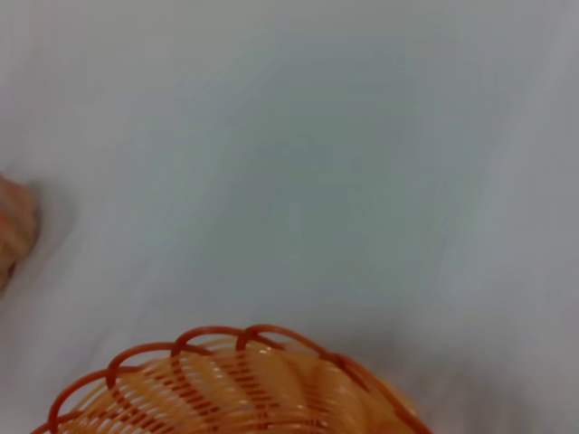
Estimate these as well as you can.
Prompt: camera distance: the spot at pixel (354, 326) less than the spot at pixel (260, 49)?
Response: Yes.

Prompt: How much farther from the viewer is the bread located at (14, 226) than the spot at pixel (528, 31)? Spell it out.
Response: Five centimetres.

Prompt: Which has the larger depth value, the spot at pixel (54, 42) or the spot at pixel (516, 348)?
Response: The spot at pixel (54, 42).

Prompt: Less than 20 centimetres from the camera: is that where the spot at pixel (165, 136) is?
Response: No.

